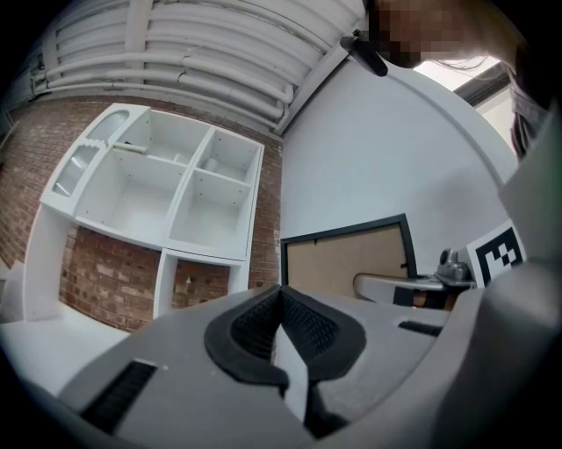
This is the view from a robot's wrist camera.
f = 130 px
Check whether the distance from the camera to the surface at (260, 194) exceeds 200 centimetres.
no
